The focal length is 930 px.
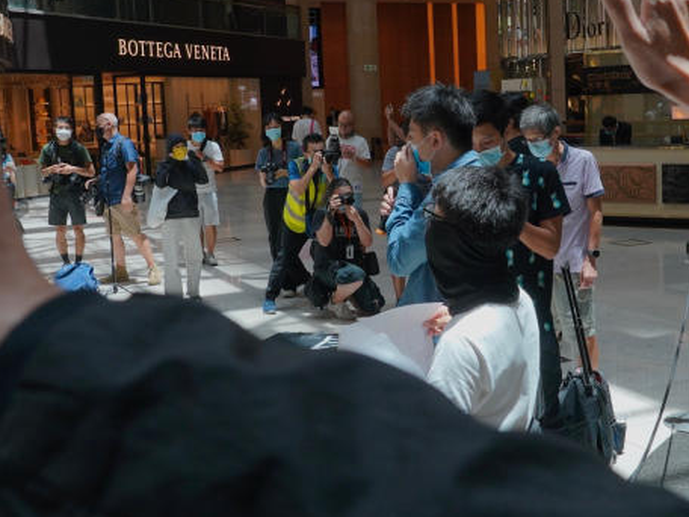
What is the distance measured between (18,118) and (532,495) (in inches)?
952

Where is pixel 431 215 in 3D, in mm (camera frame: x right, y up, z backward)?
(275, 136, -2906)

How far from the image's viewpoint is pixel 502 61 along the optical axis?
26208 mm

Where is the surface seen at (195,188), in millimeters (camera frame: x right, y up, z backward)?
(-1402, 678, -9000)

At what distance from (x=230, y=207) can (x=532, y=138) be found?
10535mm

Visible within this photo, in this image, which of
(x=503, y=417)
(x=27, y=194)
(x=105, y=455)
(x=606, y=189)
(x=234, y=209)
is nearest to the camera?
(x=105, y=455)

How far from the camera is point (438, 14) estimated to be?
1478 inches

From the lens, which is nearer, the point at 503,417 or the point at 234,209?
the point at 503,417

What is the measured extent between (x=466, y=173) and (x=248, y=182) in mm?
19169

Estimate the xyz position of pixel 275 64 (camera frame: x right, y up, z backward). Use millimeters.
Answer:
(-1858, 5326, -25434)

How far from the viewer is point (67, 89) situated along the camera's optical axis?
2281cm

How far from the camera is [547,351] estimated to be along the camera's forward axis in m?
3.50

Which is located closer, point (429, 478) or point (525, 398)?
point (429, 478)

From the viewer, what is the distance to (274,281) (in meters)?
8.23

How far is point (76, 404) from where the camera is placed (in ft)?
1.29

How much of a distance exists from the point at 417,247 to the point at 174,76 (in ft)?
67.5

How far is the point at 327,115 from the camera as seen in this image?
1277 inches

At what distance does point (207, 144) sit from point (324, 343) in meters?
6.18

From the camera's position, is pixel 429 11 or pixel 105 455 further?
pixel 429 11

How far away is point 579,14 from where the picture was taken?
75.5 ft

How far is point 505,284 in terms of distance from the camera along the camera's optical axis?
268cm

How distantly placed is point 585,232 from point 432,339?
320 cm

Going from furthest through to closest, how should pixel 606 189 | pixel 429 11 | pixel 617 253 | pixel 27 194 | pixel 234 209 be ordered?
pixel 429 11
pixel 27 194
pixel 234 209
pixel 606 189
pixel 617 253
